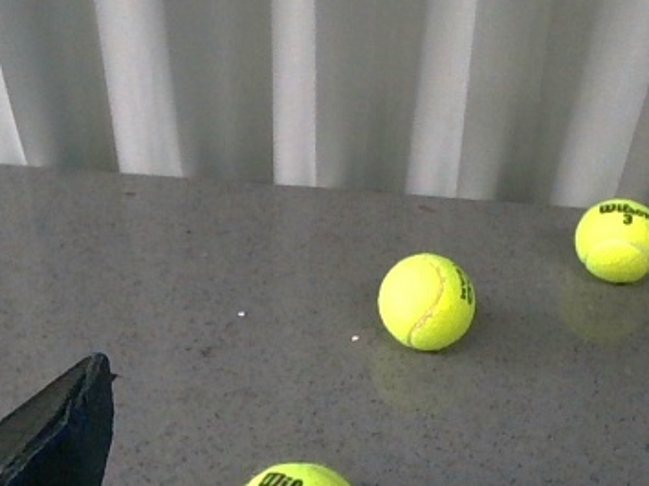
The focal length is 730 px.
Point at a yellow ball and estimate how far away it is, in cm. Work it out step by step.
Pixel: (618, 231)
Opposite edges: (620, 198), (620, 281)
Size in pixels = 281 - 198 = 83 px
Physical size ≈ 6.7 cm
Depth = focal length * physical size / size in pixels = 730 * 6.7 / 83 = 58.9 cm
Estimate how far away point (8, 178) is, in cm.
71.0
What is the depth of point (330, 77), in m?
0.654
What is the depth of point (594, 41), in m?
0.636
